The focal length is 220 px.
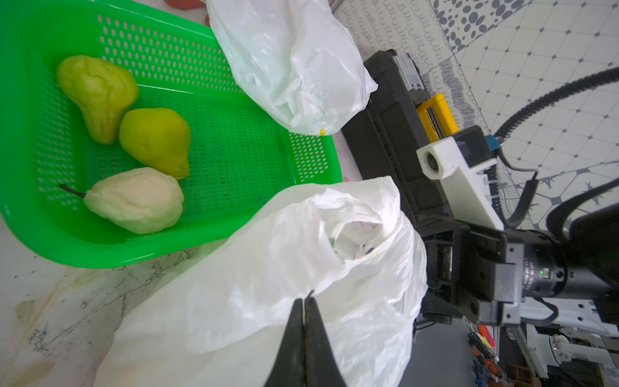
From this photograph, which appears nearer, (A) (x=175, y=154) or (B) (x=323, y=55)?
(A) (x=175, y=154)

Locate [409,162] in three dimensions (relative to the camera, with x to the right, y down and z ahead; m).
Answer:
(0.239, -0.056, 0.496)

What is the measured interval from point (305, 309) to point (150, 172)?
241mm

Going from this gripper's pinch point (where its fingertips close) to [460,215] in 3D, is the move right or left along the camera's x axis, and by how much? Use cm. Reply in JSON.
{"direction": "right", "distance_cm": 15.2}

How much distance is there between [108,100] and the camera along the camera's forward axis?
0.784 ft

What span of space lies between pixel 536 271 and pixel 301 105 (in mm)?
310

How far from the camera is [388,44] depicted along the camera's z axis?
2.124 feet

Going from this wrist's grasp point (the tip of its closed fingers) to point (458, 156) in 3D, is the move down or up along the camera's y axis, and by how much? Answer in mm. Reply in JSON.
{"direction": "up", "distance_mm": 76}

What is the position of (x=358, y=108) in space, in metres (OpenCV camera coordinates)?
(0.095, -0.133, 0.388)

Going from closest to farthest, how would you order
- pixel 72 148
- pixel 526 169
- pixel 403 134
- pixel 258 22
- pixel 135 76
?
pixel 72 148
pixel 135 76
pixel 258 22
pixel 403 134
pixel 526 169

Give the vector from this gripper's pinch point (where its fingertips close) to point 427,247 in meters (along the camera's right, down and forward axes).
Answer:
(0.109, -0.001, 0.099)

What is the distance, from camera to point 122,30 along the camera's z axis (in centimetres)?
25.3

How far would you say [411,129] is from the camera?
476mm

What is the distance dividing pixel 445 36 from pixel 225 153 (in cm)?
61.4

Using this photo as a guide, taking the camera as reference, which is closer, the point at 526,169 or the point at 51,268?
the point at 51,268

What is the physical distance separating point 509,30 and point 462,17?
0.336 feet

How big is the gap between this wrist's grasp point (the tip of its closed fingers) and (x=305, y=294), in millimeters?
21

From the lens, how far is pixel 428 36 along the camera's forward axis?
578 mm

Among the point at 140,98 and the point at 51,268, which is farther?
the point at 140,98

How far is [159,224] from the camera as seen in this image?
0.242 meters

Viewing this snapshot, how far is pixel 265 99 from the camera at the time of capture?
331 millimetres

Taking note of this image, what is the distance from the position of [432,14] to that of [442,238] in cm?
62.5

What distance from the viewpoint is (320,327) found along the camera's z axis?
7.6cm

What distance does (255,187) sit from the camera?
384 mm

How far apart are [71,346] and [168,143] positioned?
0.212 metres

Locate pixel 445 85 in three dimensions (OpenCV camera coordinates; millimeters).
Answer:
(381, -261, 590)

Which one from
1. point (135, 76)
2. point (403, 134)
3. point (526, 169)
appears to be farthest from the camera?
point (526, 169)
